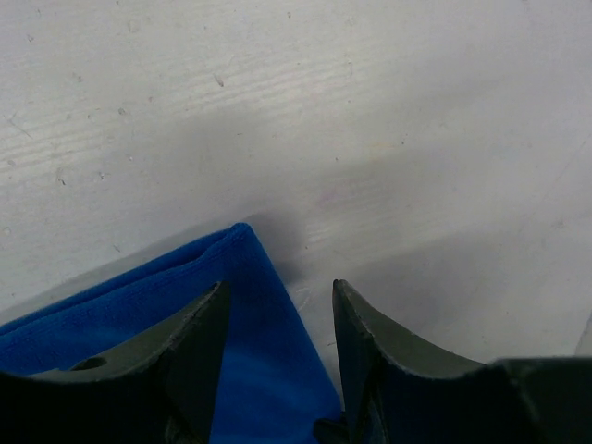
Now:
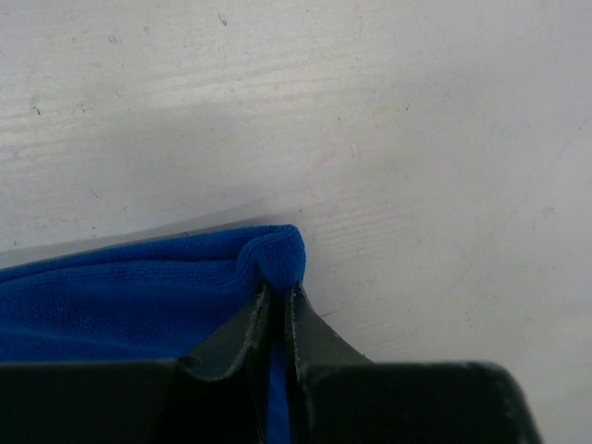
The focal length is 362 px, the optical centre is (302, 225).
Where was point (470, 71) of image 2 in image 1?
[463, 99]
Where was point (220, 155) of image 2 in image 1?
[228, 205]
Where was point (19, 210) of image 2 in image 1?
[56, 269]
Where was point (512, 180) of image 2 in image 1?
[517, 199]
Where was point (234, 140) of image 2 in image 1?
[239, 189]
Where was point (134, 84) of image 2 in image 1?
[145, 150]
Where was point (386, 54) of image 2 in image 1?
[377, 93]
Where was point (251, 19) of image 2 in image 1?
[245, 79]
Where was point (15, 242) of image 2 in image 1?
[54, 297]
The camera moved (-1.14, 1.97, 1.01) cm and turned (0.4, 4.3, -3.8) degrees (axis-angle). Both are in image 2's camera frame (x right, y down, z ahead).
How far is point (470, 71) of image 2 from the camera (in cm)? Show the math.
In image 1: (463, 99)
Lens distortion: small
Corrected for the turn = (463, 99) rotated by (-0.4, -4.3, 3.8) degrees = (439, 115)
Shift in y = 115 - 71 = 44 px
Pixels from centre = 115 - 225 = -110 px
Depth = (focal length * move down - pixels from centre * move ahead) / shift = (362 * 1.97 - (-110) * 1.01) / 44 = (713.14 - (-111.1)) / 44 = 824.24 / 44 = 18.7 cm
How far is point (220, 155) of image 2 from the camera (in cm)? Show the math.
In image 1: (228, 205)
Lens distortion: small
Corrected for the turn = (228, 205) rotated by (-0.4, -4.3, 3.8) degrees = (201, 201)
Shift in y = 201 - 155 = 46 px
Pixels from centre = 201 - 225 = -24 px
Depth = (focal length * move down - pixels from centre * move ahead) / shift = (362 * 1.97 - (-24) * 1.01) / 46 = (713.14 - (-24.24)) / 46 = 737.38 / 46 = 16.0 cm
